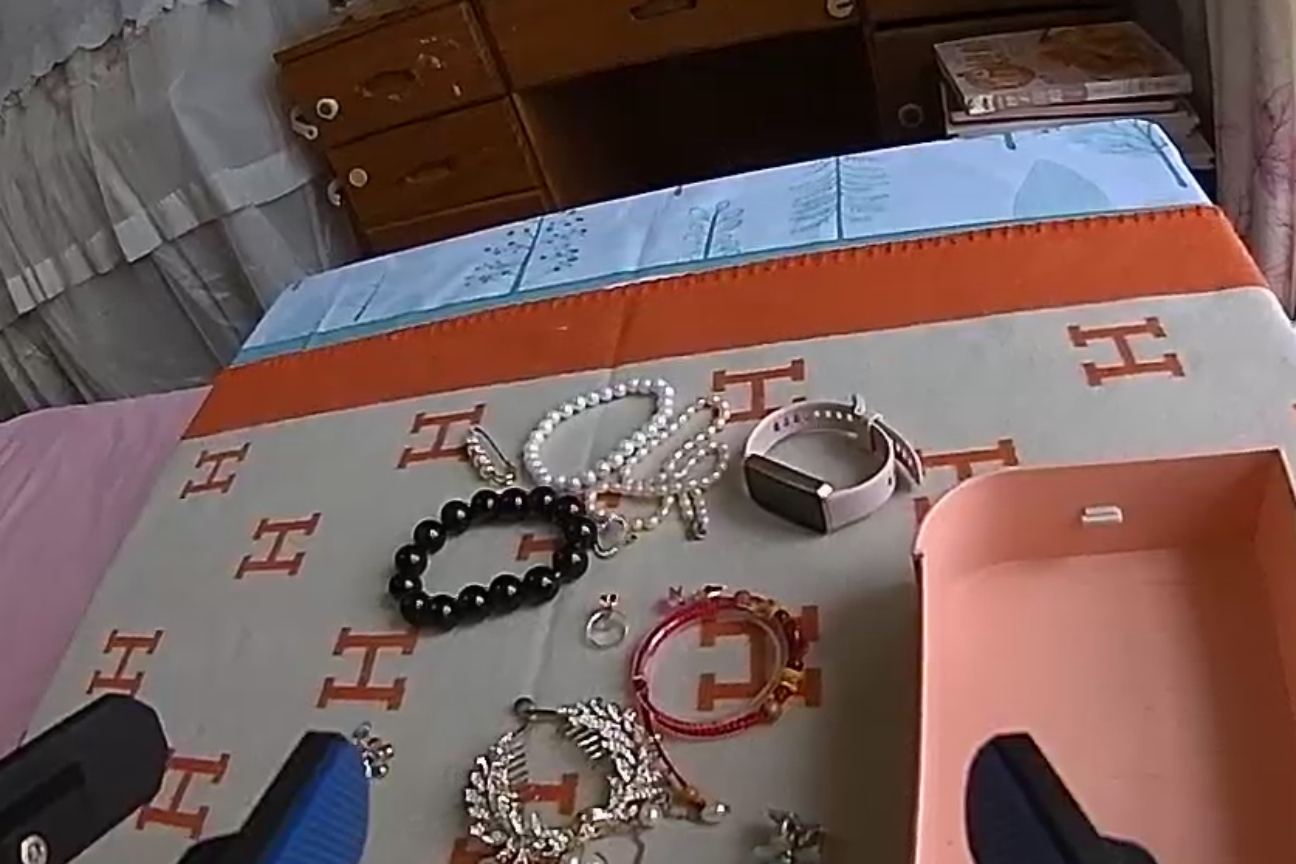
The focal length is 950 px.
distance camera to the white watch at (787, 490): 14.7 in
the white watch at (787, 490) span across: 2.6 in
